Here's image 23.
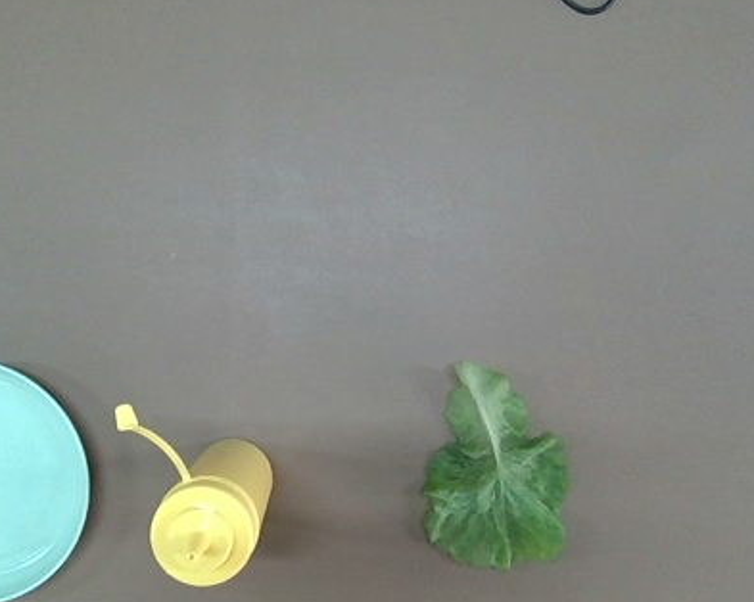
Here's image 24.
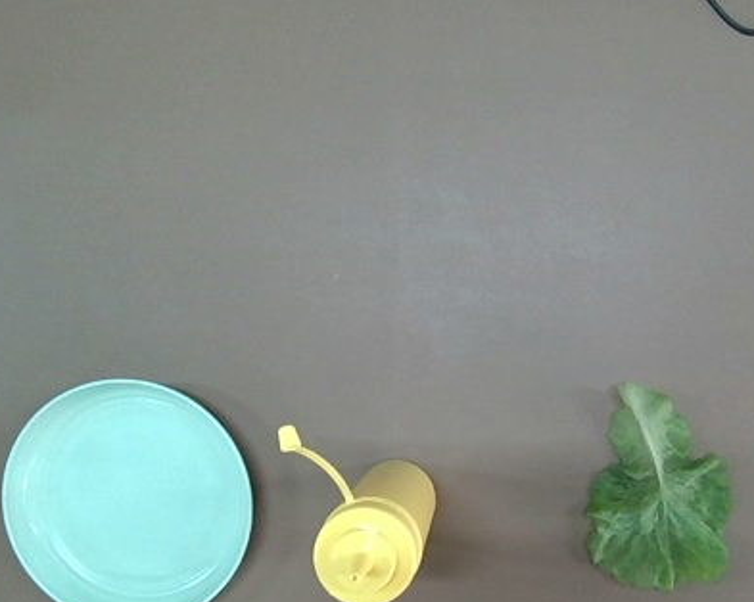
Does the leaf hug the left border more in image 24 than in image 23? No.
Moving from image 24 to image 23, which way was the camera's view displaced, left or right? Right.
